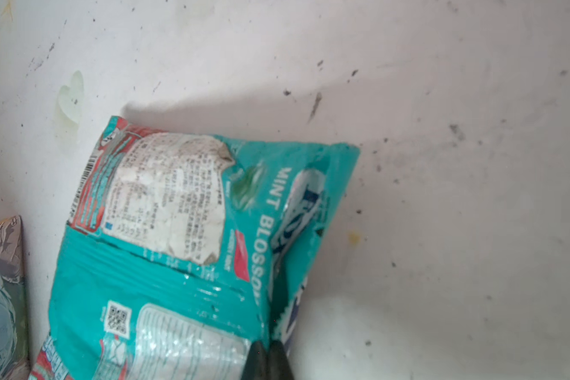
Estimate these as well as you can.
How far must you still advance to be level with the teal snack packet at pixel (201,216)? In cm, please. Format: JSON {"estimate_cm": 1.9}
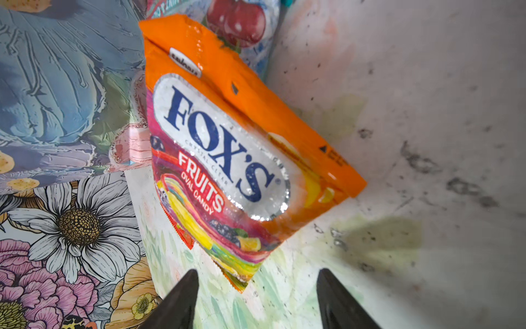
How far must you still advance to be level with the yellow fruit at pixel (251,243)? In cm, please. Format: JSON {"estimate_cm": 1.2}
